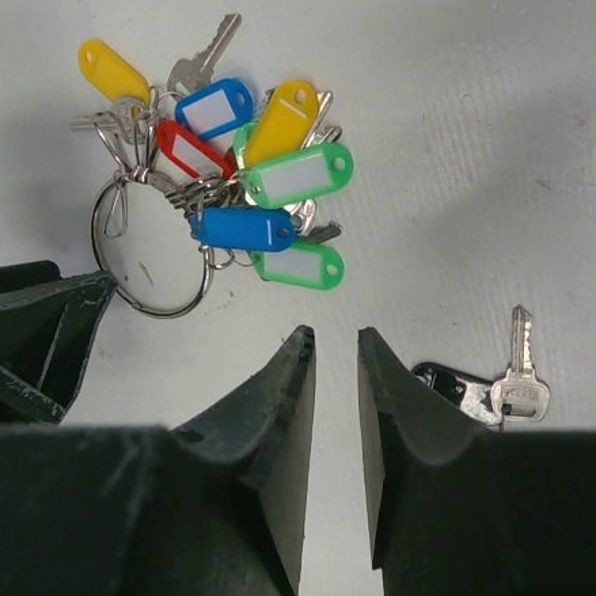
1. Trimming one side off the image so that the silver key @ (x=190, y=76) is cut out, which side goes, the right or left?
Left
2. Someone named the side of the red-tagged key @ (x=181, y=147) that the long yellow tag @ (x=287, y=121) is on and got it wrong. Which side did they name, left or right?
Left
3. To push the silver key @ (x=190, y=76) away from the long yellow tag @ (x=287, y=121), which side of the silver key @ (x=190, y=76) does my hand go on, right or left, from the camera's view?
Right
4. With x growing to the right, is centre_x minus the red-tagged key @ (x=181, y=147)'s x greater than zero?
Yes
